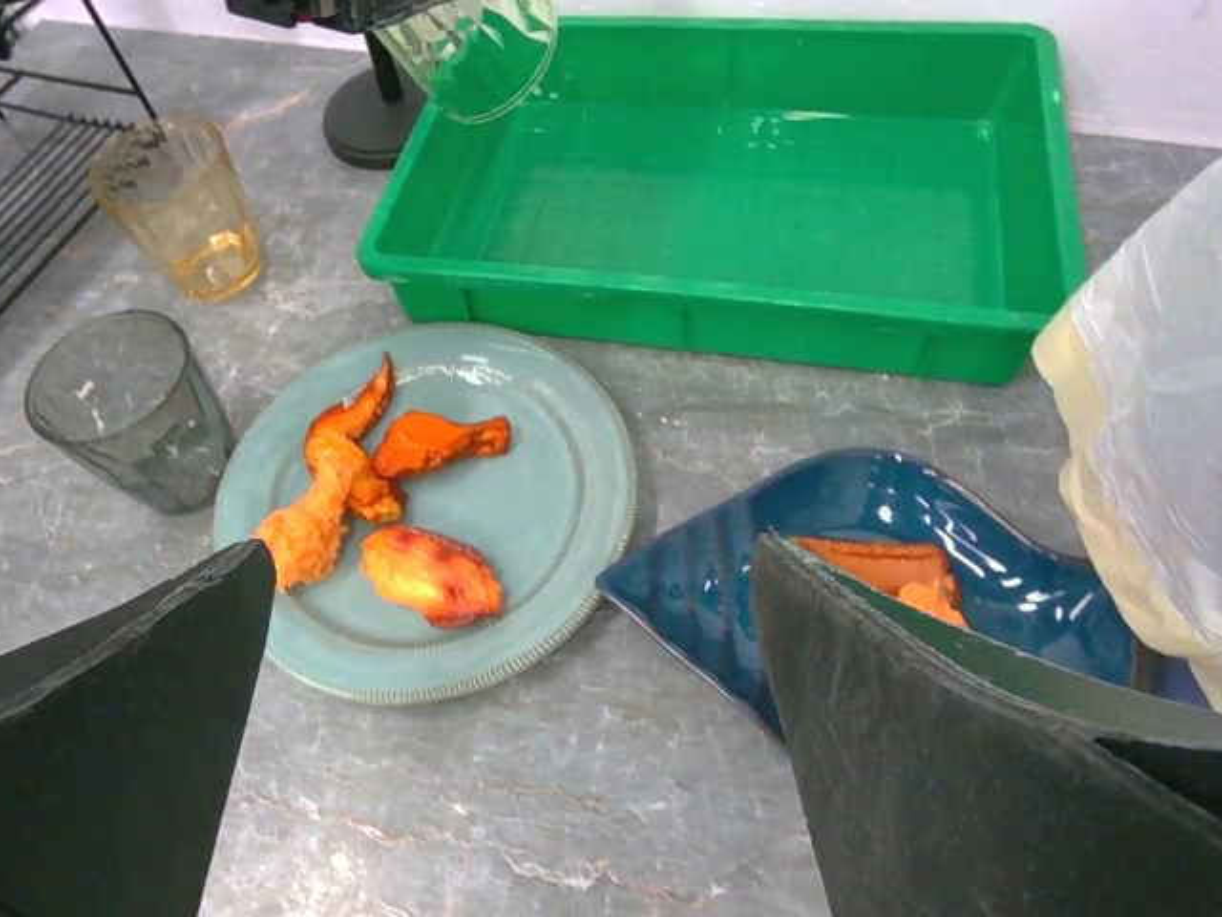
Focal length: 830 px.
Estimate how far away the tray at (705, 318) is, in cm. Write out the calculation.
Physical span ≈ 37.1 cm
Edges: (409, 140), (1077, 212)
Span in the image = sqrt((1077 - 409)^2 + (212 - 140)^2) = 672 px
Depth = focal length * physical span / span in the image = 830 * 37.1 / 672 = 45.8 cm
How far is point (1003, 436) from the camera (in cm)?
41.8
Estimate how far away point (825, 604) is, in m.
0.114
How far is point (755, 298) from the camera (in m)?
0.408
